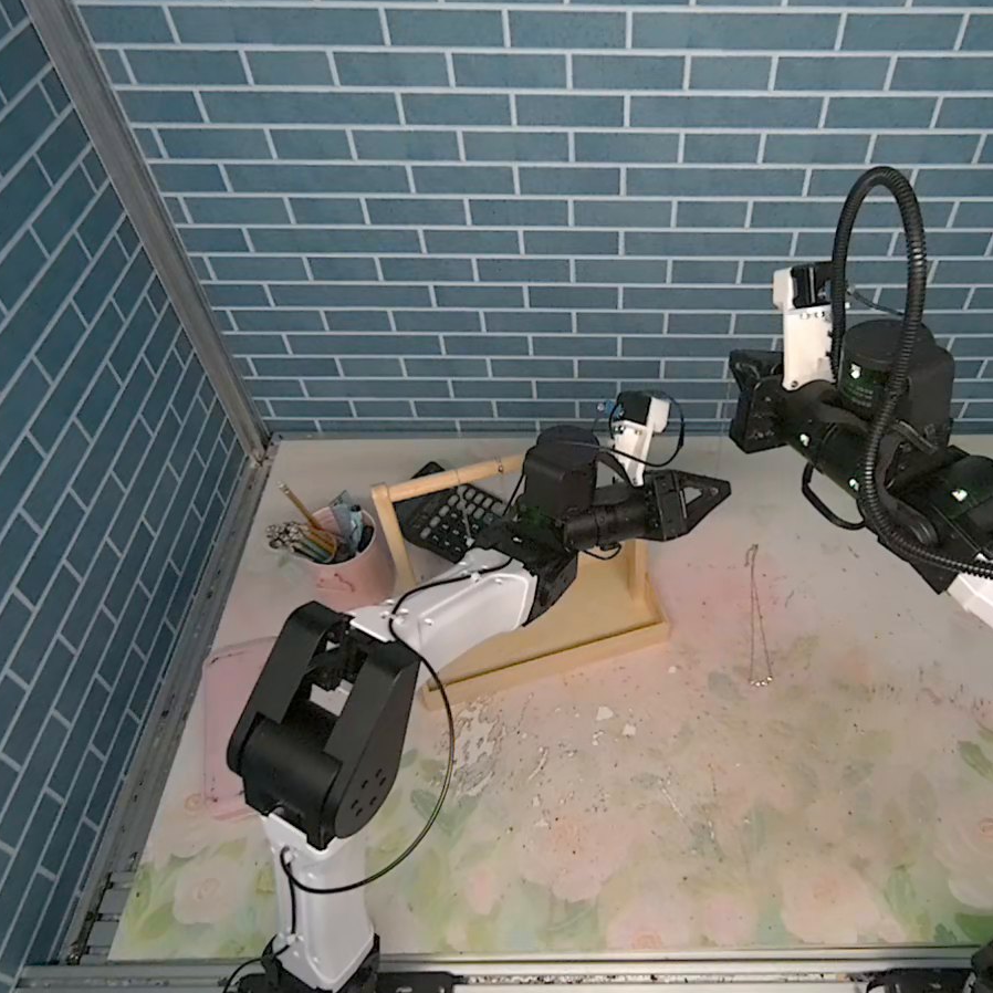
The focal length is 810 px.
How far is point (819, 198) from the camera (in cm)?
96.5
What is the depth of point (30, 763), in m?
0.78
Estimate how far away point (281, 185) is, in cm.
96.0
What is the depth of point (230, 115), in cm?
89.6
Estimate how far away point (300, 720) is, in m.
0.53
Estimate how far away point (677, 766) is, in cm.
91.2
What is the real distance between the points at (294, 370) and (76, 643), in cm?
47.6
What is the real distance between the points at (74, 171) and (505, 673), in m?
0.71
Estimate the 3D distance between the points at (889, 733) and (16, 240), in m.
1.03
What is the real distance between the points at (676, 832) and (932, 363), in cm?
58.0
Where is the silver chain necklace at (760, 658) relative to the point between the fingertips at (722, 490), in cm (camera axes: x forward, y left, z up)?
15.1, -6.6, -20.3
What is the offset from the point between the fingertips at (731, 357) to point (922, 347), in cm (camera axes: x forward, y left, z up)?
-19.8, -9.3, -3.1
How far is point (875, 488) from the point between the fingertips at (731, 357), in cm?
23.3
